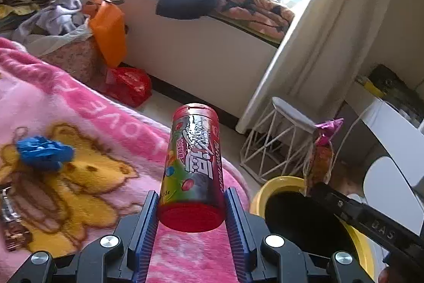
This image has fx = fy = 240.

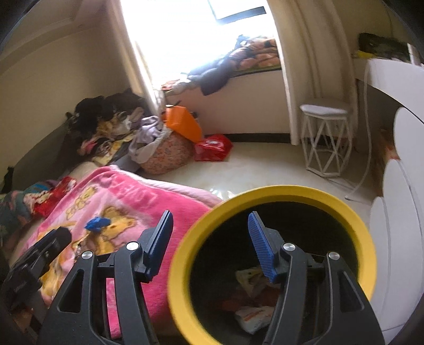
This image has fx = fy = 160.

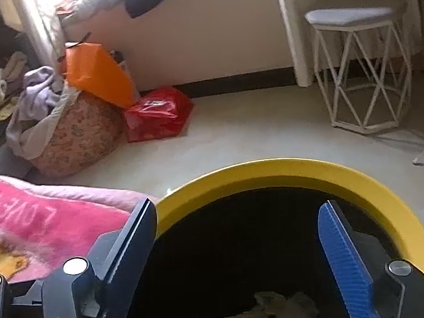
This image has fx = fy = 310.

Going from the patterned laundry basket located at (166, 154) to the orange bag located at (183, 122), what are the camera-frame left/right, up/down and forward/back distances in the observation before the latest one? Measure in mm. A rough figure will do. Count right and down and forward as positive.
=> (150, -297, -12)
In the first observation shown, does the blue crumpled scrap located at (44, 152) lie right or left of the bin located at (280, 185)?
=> left
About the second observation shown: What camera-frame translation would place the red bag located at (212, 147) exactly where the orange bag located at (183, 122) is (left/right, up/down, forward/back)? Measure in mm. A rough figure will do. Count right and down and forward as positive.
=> (-271, -240, -5)
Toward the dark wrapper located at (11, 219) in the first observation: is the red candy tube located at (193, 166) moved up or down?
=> down
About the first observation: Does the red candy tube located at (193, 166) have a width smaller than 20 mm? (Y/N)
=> N
